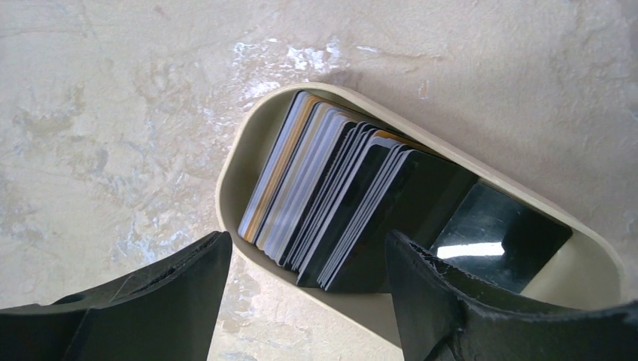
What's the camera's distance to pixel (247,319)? Estimated at 24.2 cm.
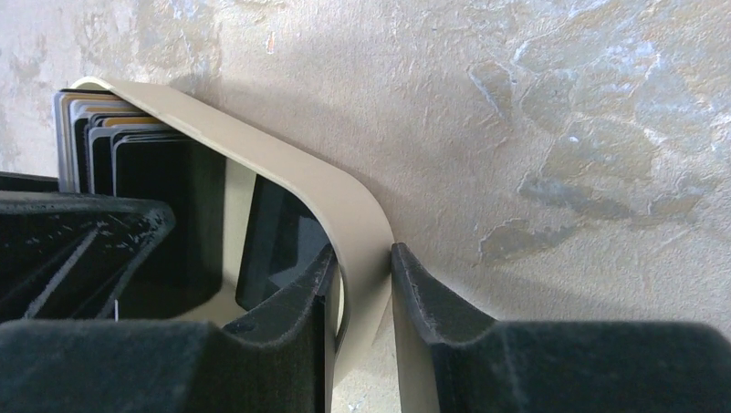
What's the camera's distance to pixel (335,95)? Estimated at 16.6 cm.
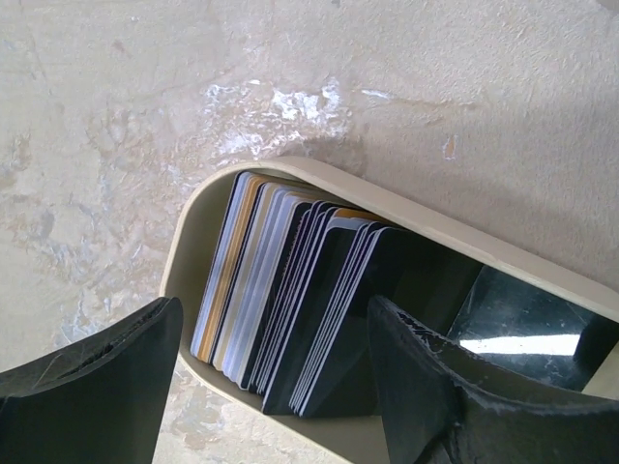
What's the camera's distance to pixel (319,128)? Estimated at 17.9 cm.
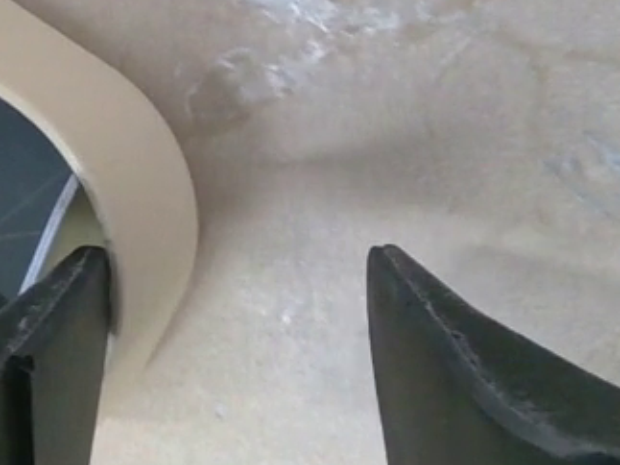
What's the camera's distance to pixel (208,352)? Estimated at 19.6 cm.
